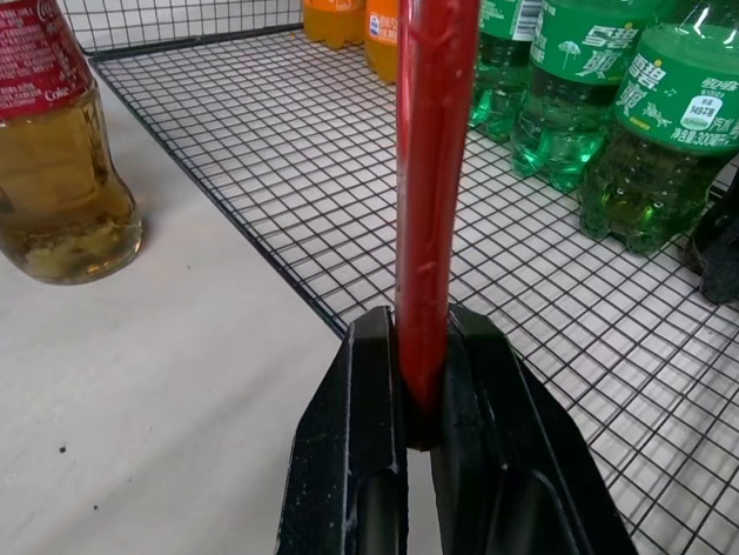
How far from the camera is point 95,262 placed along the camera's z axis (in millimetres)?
204

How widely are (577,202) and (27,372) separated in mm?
296

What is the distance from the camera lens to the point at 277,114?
1.082ft

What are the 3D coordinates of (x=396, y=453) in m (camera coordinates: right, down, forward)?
(0.003, 0.022, 0.059)

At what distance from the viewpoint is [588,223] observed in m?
0.264

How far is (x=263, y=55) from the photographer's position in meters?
0.401

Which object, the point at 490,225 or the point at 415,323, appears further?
the point at 490,225

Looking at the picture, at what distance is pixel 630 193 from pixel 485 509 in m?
0.228

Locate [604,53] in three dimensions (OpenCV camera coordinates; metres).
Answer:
(0.119, -0.114, 0.234)

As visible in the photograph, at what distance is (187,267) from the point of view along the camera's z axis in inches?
8.50

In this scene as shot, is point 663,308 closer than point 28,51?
No

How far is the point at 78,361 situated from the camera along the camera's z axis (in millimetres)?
175

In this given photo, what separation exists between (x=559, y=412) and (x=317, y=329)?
13.8cm

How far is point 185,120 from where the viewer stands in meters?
0.312

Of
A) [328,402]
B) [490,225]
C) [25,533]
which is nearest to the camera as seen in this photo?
[328,402]

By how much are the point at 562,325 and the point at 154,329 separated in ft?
0.582

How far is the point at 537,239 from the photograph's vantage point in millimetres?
258

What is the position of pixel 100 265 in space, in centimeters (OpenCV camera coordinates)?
(-12.1, -0.6, 20.5)

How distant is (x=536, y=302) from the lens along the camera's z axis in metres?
0.221

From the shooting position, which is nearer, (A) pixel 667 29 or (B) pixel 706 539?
(B) pixel 706 539

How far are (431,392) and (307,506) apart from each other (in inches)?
1.02

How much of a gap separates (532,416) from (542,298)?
0.171 m

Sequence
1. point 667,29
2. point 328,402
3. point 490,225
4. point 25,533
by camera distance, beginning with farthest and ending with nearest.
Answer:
1. point 490,225
2. point 667,29
3. point 25,533
4. point 328,402
